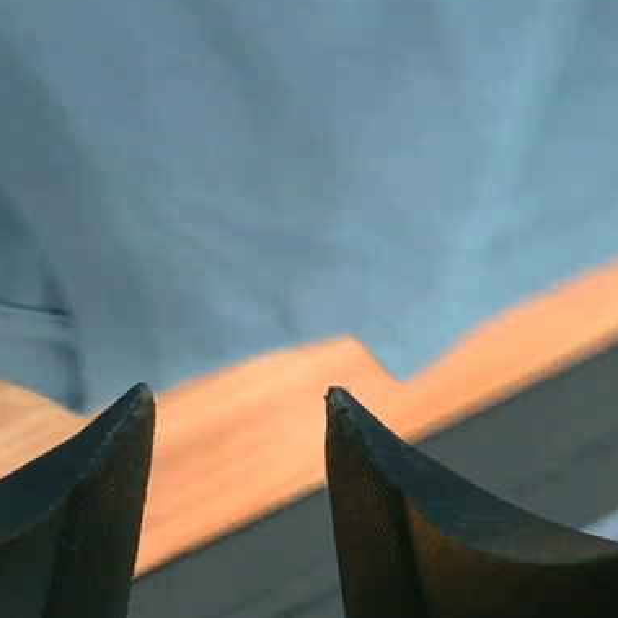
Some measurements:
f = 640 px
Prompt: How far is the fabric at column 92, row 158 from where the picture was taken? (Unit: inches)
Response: 6.2 inches, roughly.

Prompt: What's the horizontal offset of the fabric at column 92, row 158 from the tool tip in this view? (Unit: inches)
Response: About 1.4 inches left.

